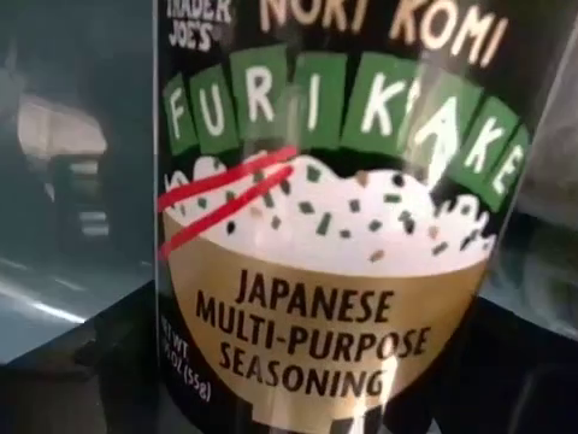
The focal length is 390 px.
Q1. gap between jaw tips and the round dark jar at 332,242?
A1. About 5.5 centimetres from the round dark jar at 332,242.

